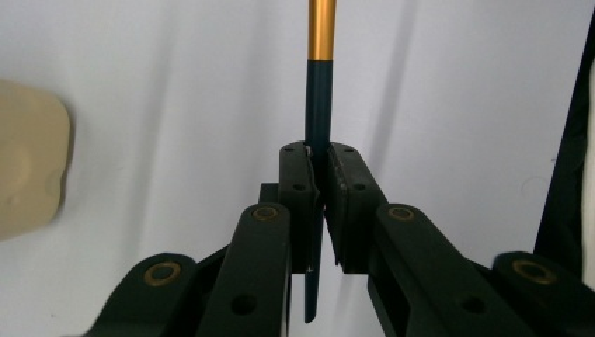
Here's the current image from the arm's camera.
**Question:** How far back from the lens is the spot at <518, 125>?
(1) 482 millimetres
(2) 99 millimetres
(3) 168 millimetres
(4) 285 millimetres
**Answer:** 3

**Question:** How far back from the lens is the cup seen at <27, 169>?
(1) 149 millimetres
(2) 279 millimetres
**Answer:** 1

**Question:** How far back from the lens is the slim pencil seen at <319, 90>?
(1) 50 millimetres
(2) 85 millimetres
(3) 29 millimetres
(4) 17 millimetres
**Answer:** 2

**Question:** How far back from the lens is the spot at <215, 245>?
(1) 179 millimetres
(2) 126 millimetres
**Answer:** 1

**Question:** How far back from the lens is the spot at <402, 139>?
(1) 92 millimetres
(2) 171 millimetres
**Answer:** 2

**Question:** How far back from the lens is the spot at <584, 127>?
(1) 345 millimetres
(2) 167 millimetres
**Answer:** 2

